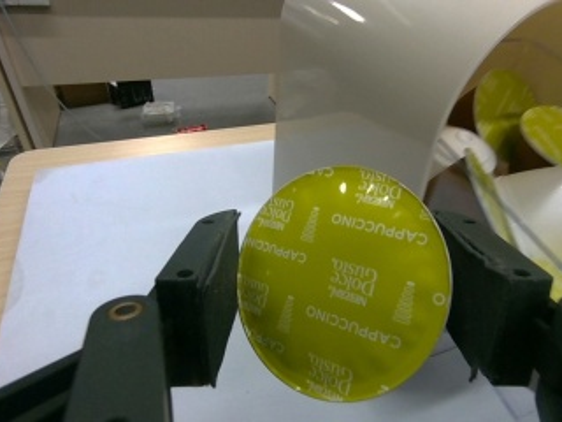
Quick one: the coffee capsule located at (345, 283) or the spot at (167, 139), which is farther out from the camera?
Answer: the spot at (167, 139)
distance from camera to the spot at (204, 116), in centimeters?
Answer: approx. 199.2 cm
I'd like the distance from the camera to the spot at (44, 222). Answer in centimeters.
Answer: approx. 33.7 cm
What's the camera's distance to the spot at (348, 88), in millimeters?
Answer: approx. 179 mm
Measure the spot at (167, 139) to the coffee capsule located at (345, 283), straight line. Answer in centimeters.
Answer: approx. 46.0 cm
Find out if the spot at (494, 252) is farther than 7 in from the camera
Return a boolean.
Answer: false
